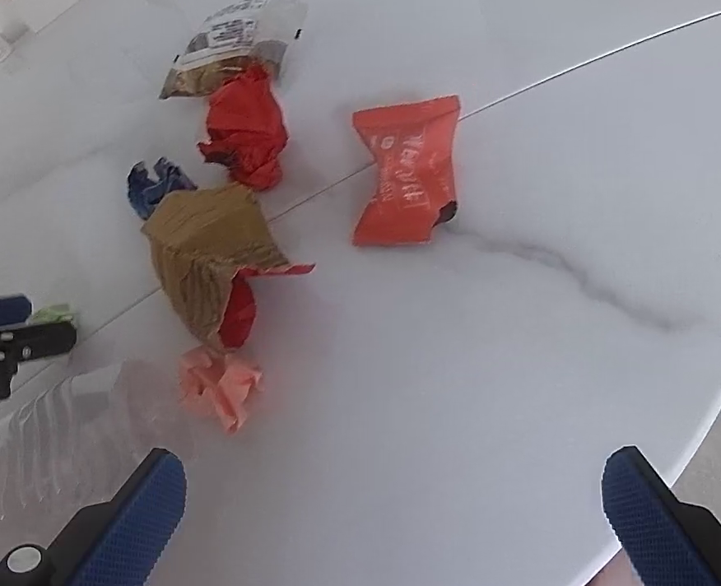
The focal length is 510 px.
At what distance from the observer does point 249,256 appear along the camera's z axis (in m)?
0.221

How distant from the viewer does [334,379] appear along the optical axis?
0.224m

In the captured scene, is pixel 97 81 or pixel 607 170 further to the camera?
pixel 97 81

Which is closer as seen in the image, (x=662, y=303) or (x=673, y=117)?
(x=662, y=303)

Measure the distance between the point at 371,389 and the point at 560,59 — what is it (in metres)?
0.227

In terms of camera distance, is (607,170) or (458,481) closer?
(458,481)

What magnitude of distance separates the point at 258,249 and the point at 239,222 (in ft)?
0.052

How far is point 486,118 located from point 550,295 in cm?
11.2

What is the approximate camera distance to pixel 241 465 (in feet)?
0.718

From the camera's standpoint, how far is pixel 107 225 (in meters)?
0.324

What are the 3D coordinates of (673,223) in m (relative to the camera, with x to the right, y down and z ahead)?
(0.148, -0.034, 0.206)

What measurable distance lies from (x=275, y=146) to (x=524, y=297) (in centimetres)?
16.2

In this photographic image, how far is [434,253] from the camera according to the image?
236 mm

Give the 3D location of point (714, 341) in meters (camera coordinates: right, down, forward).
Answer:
(0.151, 0.020, 0.177)

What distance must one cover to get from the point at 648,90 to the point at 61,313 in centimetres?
39.0

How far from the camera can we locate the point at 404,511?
0.189 m

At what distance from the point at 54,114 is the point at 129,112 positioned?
148 mm

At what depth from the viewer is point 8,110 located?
51.7 centimetres

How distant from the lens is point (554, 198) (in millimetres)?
230

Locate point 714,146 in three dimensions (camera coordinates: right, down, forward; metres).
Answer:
(0.188, -0.081, 0.215)

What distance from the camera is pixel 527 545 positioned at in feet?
0.555

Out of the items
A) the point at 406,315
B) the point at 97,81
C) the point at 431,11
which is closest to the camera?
the point at 406,315

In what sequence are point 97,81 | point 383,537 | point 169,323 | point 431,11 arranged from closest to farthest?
point 383,537 → point 169,323 → point 431,11 → point 97,81
